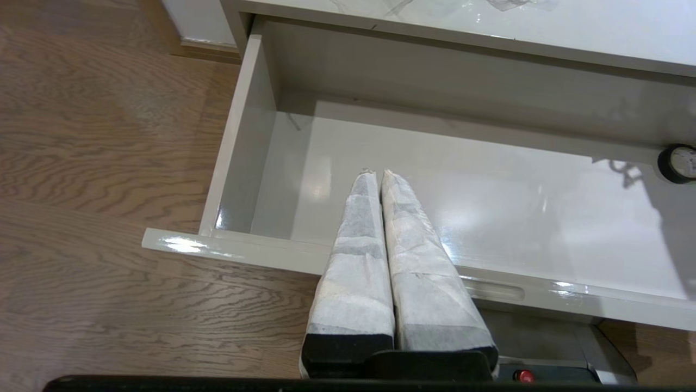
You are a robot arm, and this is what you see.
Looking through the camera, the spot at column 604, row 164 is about 56.7 centimetres away.
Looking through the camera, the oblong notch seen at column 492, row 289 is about 35.4 centimetres away.
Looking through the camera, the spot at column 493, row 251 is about 52.7 centimetres away.
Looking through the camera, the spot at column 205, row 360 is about 82.1 centimetres away.
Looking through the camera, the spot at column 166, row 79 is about 103.0 centimetres away.
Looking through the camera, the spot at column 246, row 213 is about 48.8 centimetres away.
